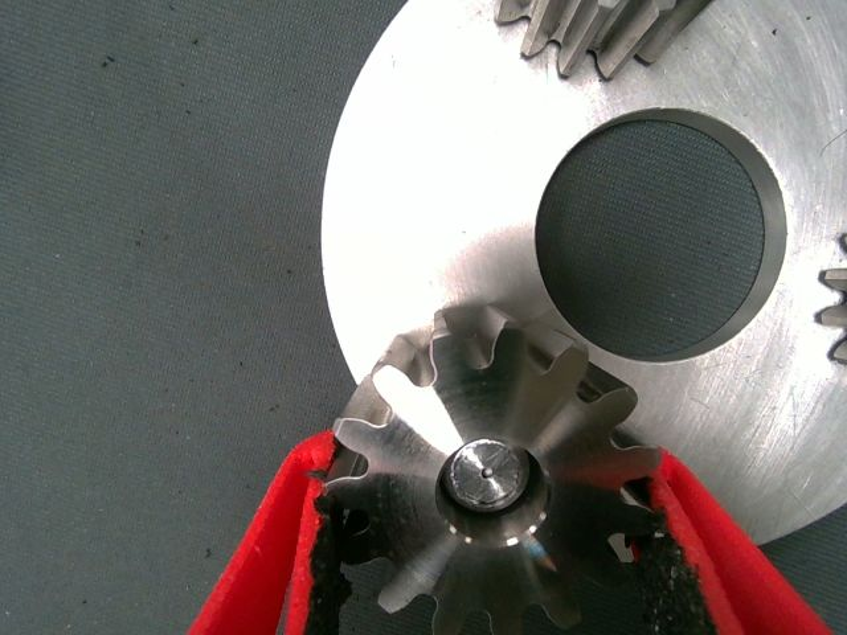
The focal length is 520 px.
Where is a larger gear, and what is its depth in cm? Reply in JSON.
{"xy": [492, 492], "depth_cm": 7.7}
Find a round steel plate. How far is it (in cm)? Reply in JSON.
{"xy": [424, 224], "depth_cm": 10.7}
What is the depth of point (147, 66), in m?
0.11
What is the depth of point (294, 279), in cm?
11.3
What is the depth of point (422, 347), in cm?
10.1
